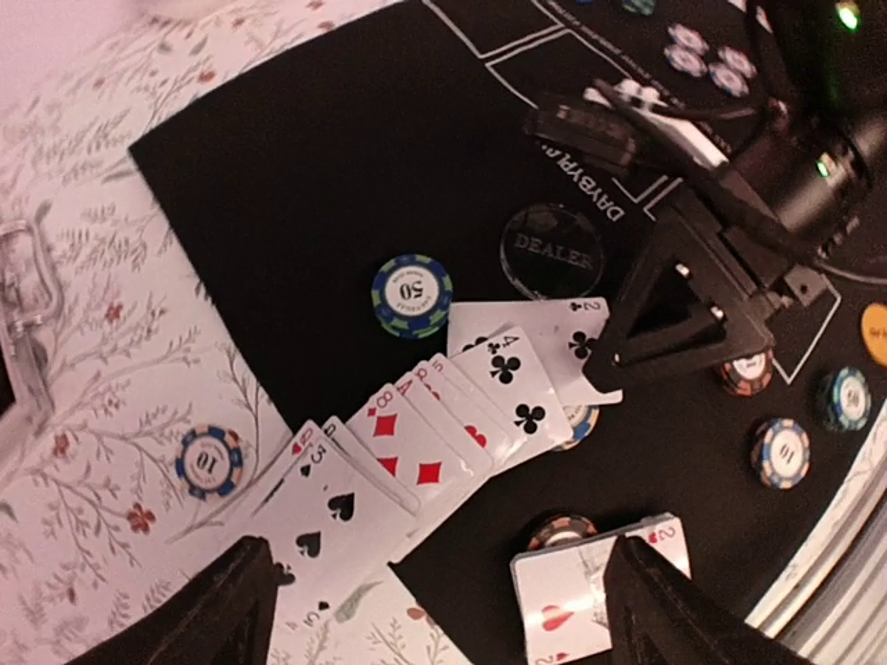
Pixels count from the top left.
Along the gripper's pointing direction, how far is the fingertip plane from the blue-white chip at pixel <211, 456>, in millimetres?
108

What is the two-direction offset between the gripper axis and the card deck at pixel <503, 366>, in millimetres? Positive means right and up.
[30, -27]

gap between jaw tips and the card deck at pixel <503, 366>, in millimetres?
138

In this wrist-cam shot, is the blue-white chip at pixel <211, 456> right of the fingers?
no

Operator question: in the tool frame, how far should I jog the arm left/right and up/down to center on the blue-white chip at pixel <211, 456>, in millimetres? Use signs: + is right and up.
[-120, -70]

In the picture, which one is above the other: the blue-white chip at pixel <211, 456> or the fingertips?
the blue-white chip at pixel <211, 456>

